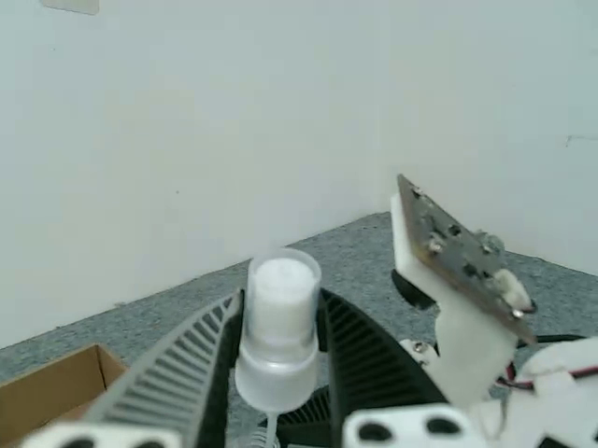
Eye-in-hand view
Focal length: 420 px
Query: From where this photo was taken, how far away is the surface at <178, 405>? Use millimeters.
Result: 82 millimeters
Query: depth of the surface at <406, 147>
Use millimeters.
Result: 811 millimeters
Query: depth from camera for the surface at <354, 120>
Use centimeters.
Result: 77.7 centimeters
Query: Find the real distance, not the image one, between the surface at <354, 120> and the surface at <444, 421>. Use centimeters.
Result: 74.3 centimeters
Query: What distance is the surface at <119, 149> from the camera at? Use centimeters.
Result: 49.8 centimeters
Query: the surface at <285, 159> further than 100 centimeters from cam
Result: no
